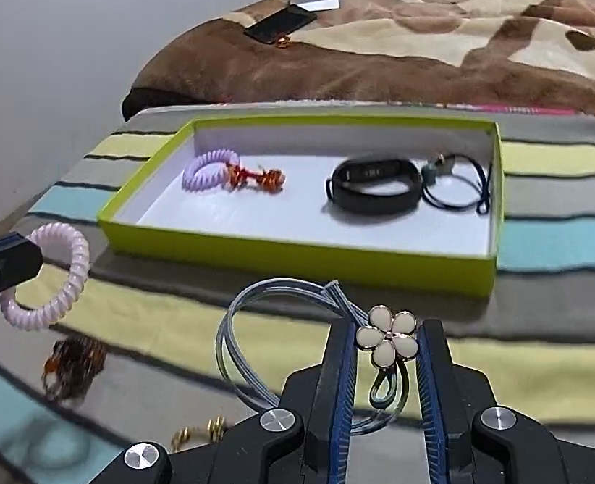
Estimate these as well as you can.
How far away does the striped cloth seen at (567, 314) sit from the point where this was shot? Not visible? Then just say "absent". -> 20.4 centimetres
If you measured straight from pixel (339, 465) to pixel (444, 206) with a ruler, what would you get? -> 24.7 centimetres
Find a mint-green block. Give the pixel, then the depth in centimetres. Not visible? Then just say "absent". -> absent
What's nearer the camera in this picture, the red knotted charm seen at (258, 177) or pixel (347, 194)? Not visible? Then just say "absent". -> pixel (347, 194)
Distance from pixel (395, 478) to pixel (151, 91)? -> 90.0 centimetres
